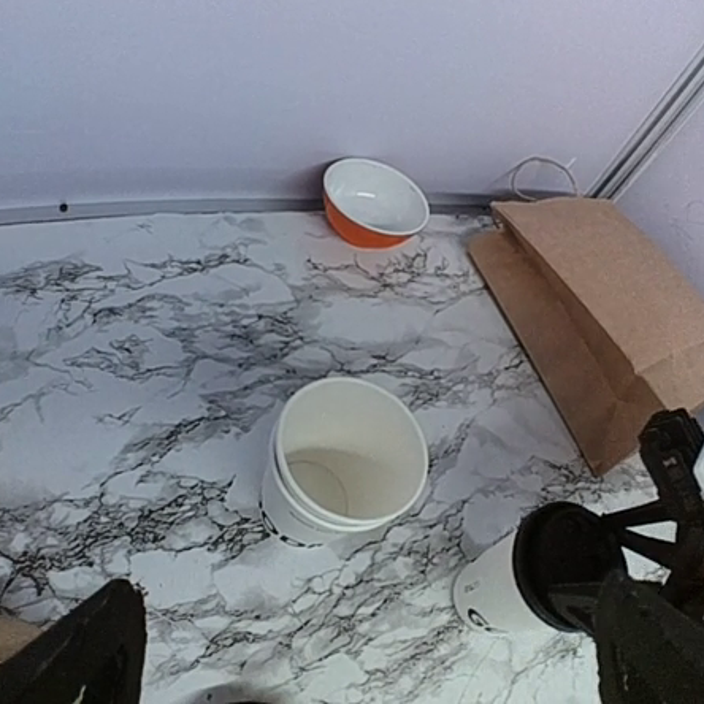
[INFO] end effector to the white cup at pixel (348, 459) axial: 23.6 centimetres
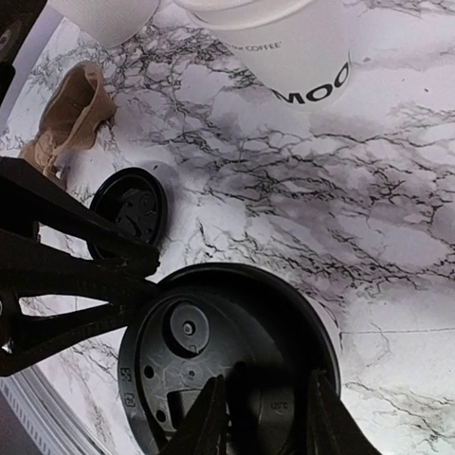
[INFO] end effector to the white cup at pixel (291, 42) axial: 11.3 centimetres
